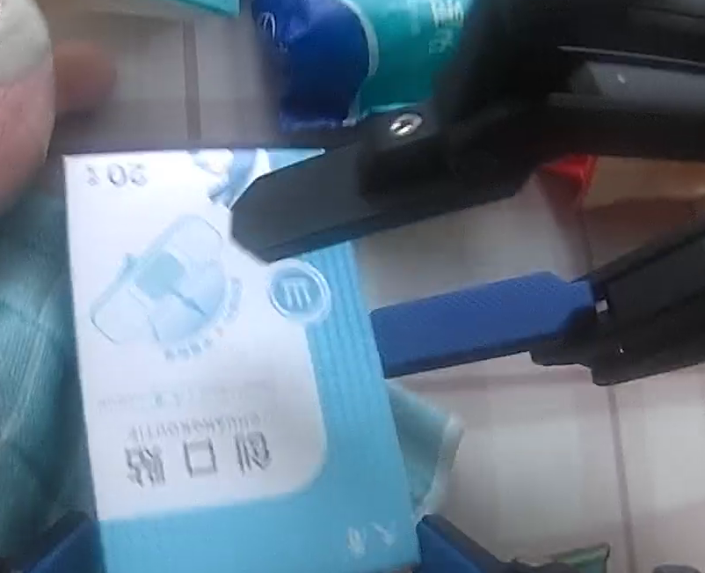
Seen from the camera, the surface at column 234, row 328 lies at a depth of 13.7 cm.
The surface at column 521, row 494 and the surface at column 222, row 263 sit about 12.7 cm from each other.
Of the surface at column 222, row 263 and the surface at column 433, row 264, the more remote from the camera is the surface at column 433, row 264.
The estimated depth of the surface at column 92, row 124 from the camera is 18.9 cm.
From the viewpoint of this photo, the surface at column 485, row 437 is 20.4 cm away.
The surface at column 521, row 494 has a depth from the camera of 20.3 cm.
The surface at column 679, row 272 has a depth from the camera of 14.5 cm.
